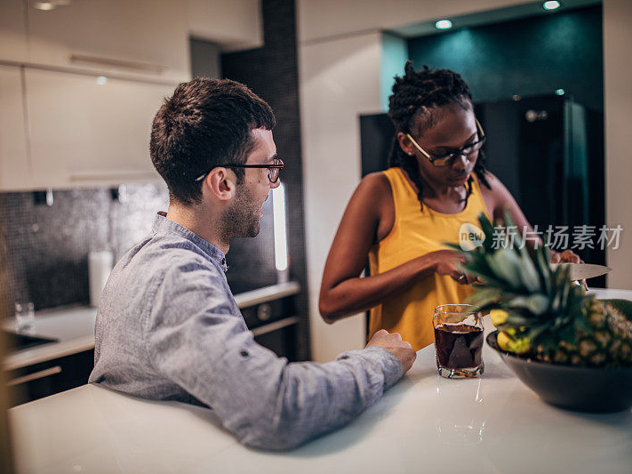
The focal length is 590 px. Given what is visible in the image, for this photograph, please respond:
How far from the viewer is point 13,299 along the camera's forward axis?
8.82 ft

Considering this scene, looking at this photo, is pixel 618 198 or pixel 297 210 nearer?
pixel 618 198

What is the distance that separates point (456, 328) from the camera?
115 centimetres

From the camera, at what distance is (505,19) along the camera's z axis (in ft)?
9.74

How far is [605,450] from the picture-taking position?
838 mm

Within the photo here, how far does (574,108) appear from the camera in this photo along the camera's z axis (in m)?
2.52

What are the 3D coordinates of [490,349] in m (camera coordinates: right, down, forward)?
(0.39, 0.26, 1.35)

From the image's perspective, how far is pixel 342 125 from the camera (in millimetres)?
3249

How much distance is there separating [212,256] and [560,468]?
0.69 metres

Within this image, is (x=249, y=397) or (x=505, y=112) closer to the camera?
(x=249, y=397)

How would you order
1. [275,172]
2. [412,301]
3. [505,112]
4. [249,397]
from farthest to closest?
[505,112] > [412,301] > [275,172] > [249,397]

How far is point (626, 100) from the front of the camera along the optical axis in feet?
8.23

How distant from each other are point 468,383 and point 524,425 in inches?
8.0

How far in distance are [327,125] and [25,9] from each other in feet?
5.30

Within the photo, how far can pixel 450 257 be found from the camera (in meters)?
1.50

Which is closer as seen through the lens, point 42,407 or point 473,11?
point 42,407

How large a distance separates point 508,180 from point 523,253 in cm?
181

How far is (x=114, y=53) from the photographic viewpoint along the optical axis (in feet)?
8.44

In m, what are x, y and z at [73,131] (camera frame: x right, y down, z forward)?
(-1.02, -0.44, 2.45)

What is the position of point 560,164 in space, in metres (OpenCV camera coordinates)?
(1.01, -0.30, 2.47)

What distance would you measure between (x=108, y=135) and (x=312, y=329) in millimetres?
1603

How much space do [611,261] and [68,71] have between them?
2454mm

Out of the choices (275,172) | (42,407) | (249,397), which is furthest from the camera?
(275,172)
